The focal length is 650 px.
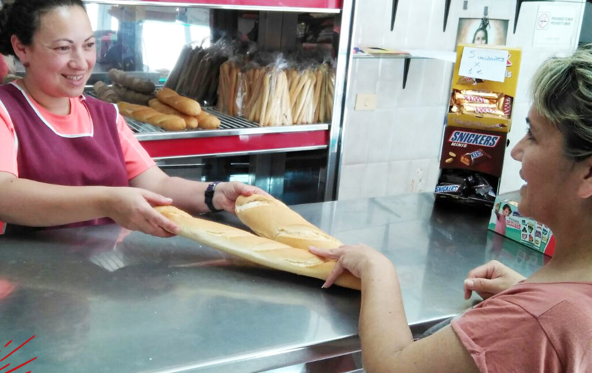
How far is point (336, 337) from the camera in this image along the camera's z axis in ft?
3.58

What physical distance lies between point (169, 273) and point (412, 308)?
48 centimetres

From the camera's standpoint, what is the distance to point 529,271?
150 cm

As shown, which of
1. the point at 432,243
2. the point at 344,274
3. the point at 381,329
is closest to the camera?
the point at 381,329

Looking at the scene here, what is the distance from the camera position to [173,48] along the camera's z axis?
2999 millimetres

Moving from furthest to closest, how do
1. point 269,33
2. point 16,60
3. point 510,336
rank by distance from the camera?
1. point 269,33
2. point 16,60
3. point 510,336

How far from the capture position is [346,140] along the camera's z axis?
3704 millimetres

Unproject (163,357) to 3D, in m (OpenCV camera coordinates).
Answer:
(-0.20, 0.26, 0.96)

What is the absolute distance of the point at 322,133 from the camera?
3044 mm

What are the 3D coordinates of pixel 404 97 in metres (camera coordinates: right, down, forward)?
(0.63, -0.51, 3.87)

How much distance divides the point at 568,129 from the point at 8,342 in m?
0.86

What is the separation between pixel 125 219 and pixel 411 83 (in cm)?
273

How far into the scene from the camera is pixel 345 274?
4.14ft

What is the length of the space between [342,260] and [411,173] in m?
2.88

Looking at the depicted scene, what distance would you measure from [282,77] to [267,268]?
66.8 inches

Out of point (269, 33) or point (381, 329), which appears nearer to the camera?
point (381, 329)

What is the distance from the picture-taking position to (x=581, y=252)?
942 mm

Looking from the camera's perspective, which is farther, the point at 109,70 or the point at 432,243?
the point at 109,70

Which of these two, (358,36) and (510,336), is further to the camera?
(358,36)

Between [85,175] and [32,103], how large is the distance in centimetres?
25

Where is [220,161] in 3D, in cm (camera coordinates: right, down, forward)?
(-38, -12, 321)

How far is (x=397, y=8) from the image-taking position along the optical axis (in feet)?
11.8

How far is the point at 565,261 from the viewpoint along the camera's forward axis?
95cm
